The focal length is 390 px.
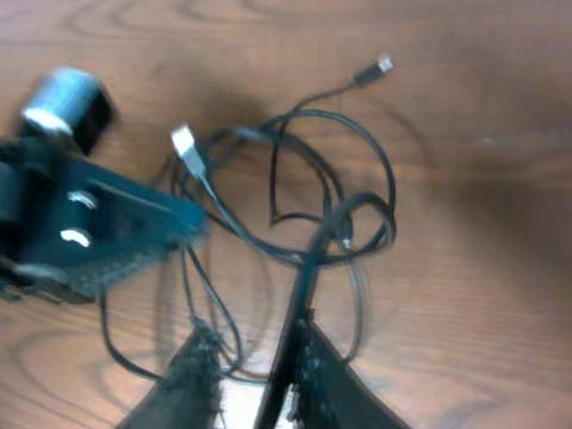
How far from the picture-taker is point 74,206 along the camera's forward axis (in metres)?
0.18

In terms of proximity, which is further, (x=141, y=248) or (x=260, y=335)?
(x=260, y=335)

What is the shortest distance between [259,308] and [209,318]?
0.05 m

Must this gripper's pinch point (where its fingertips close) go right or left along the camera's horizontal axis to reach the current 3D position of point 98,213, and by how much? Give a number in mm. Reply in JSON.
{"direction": "left", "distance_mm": 87}

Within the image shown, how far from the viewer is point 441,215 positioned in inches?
14.52

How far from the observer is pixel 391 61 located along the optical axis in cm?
42.3

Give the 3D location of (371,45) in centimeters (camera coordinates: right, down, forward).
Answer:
(9.2, -18.5, 43.3)

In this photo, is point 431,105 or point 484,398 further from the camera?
point 431,105

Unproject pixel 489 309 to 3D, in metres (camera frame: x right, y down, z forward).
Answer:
(0.167, 0.079, 0.340)

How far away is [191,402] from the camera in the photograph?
6.2 centimetres

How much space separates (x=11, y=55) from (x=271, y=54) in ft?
1.39

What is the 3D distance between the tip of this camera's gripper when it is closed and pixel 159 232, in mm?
119

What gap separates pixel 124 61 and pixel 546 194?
0.50 metres

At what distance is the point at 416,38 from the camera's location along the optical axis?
1.394 ft

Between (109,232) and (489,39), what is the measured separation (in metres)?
0.41

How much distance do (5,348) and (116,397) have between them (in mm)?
162

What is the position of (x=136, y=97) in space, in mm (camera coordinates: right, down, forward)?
(-193, -152, 480)

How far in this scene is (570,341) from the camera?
0.32 metres

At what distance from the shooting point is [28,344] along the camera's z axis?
0.41 m

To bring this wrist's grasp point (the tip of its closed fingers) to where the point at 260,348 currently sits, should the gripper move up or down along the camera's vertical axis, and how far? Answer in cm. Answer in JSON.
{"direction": "down", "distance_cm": 9.2}

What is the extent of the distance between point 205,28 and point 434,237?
1.229 feet

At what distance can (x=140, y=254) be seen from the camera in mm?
195

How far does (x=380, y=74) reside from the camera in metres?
0.42

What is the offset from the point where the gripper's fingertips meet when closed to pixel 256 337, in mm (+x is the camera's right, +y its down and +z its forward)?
(-18, 83, 274)

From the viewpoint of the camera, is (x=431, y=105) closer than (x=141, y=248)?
No

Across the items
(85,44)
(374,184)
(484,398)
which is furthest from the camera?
(85,44)

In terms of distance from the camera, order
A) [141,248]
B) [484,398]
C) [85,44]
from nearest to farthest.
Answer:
1. [141,248]
2. [484,398]
3. [85,44]
